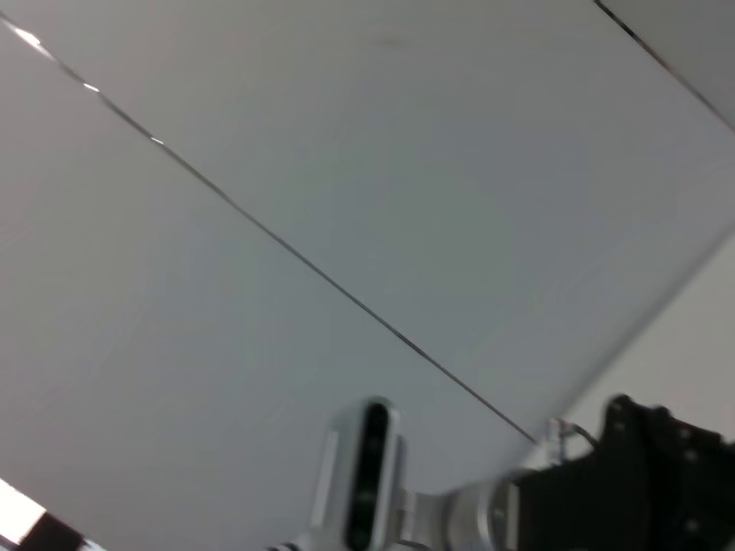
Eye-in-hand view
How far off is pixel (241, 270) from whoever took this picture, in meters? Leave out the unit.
0.742
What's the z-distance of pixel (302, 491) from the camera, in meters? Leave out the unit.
0.787
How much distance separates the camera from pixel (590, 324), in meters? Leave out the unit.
0.787
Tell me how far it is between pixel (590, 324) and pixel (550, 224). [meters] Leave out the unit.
0.124
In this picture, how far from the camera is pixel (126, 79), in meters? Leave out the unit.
0.707
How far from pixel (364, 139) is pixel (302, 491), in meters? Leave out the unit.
0.398
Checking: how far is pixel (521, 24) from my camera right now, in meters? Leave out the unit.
0.729
